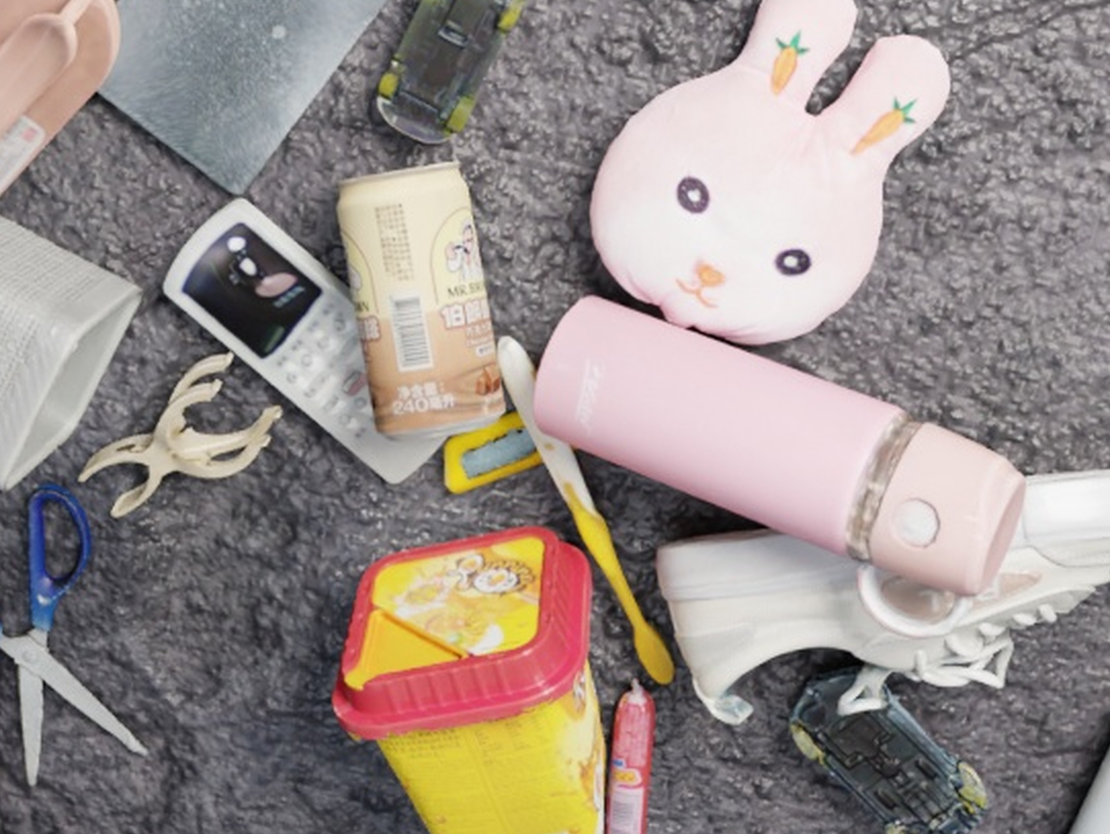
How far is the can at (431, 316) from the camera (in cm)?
82.4
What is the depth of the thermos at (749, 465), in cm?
78.3
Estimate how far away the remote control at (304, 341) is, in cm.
86.8
